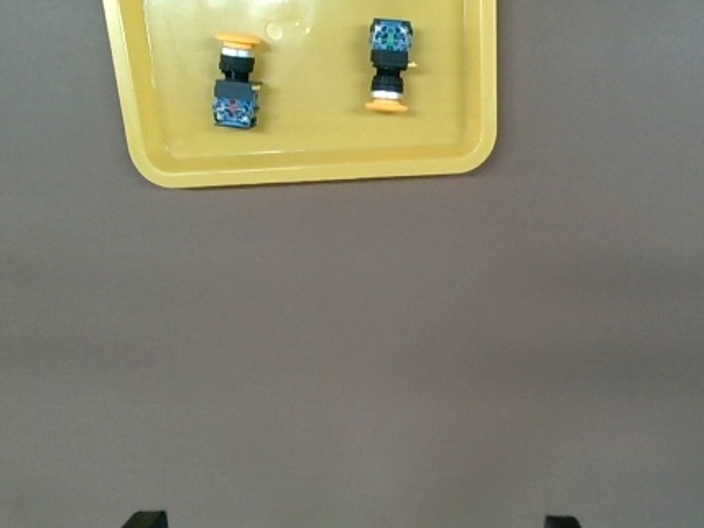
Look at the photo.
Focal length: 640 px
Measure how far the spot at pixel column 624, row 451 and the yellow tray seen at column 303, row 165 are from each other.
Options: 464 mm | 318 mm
464 mm
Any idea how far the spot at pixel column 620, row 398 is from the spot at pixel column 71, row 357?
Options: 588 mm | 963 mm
588 mm
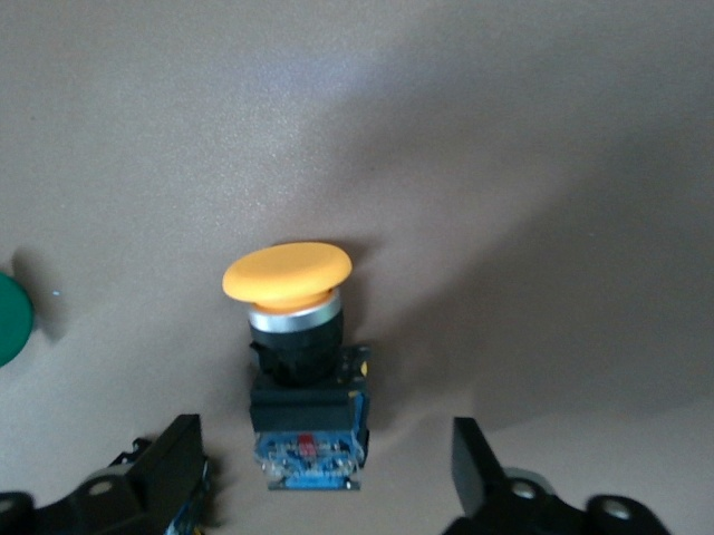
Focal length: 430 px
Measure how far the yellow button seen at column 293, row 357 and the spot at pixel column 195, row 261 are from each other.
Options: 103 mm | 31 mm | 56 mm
56 mm
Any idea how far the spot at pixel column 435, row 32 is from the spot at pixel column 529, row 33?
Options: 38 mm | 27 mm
27 mm
